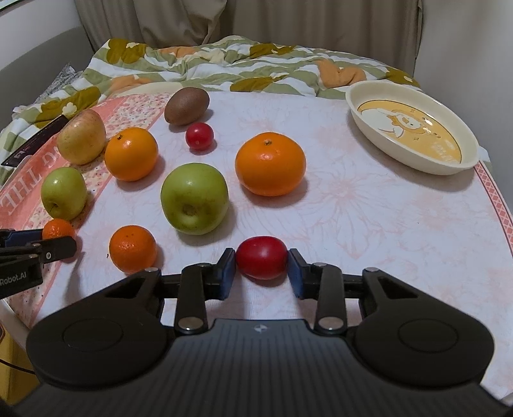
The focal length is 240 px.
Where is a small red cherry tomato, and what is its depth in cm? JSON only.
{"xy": [260, 257], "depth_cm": 13.2}
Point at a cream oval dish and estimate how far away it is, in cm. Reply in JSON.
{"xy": [407, 123], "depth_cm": 28.1}
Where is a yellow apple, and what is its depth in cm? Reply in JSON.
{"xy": [80, 141], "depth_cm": 21.9}
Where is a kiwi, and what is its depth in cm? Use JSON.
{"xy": [189, 103], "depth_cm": 27.0}
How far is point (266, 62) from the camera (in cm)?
89.6
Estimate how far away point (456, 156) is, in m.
0.236
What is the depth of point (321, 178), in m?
0.222
